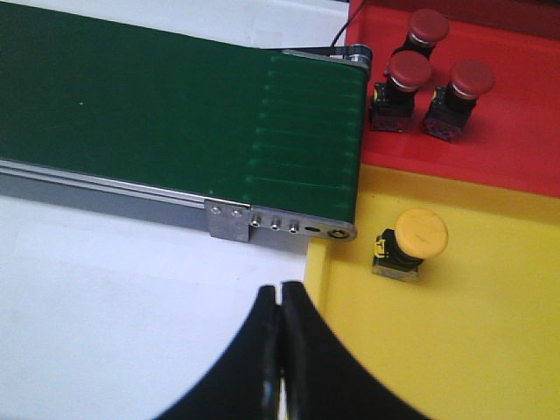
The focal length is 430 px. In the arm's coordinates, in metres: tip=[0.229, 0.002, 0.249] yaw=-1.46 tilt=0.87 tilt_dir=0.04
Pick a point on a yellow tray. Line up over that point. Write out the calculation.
Yellow tray: at (490, 333)
Spot straight below the gripper: (261, 396)
Error right in the image ≈ 0.184 m
Error up in the image ≈ 0.045 m
Image right, in the arm's axes = (cos(yaw), sin(yaw)) = (cos(-1.46), sin(-1.46)) = (0.111, -0.994)
Image up, in the arm's axes = (-sin(yaw), cos(yaw)) = (0.994, 0.111)
Move = error right × image right + error up × image up = 0.184 × (0.111, -0.994) + 0.045 × (0.994, 0.111) = (0.065, -0.178) m
New position = tip + move = (0.229, 0.002) + (0.065, -0.178) = (0.294, -0.176) m
Distance to move = √(0.065² + (-0.178)²) = 0.189 m
Lined up to begin with (within 0.02 m)? 0.189 ≥ 0.02, so no
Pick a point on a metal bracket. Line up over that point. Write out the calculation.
Metal bracket: at (229, 220)
Spot straight below the gripper: (261, 396)
Error right in the image ≈ -0.027 m
Error up in the image ≈ 0.120 m
Image right, in the arm's axes = (cos(yaw), sin(yaw)) = (cos(-1.46), sin(-1.46)) = (0.111, -0.994)
Image up, in the arm's axes = (-sin(yaw), cos(yaw)) = (0.994, 0.111)
Move = error right × image right + error up × image up = -0.027 × (0.111, -0.994) + 0.120 × (0.994, 0.111) = (0.116, 0.040) m
New position = tip + move = (0.229, 0.002) + (0.116, 0.040) = (0.345, 0.042) m
Distance to move = √(0.116² + 0.040²) = 0.123 m
Lined up to begin with (within 0.02 m)? 0.123 ≥ 0.02, so no
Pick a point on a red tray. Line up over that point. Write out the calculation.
Red tray: at (508, 149)
Spot straight below the gripper: (261, 396)
Error right in the image ≈ 0.245 m
Error up in the image ≈ 0.222 m
Image right, in the arm's axes = (cos(yaw), sin(yaw)) = (cos(-1.46), sin(-1.46)) = (0.111, -0.994)
Image up, in the arm's axes = (-sin(yaw), cos(yaw)) = (0.994, 0.111)
Move = error right × image right + error up × image up = 0.245 × (0.111, -0.994) + 0.222 × (0.994, 0.111) = (0.248, -0.219) m
New position = tip + move = (0.229, 0.002) + (0.248, -0.219) = (0.477, -0.217) m
Distance to move = √(0.248² + (-0.219)²) = 0.331 m
Lined up to begin with (within 0.02 m)? 0.331 ≥ 0.02, so no
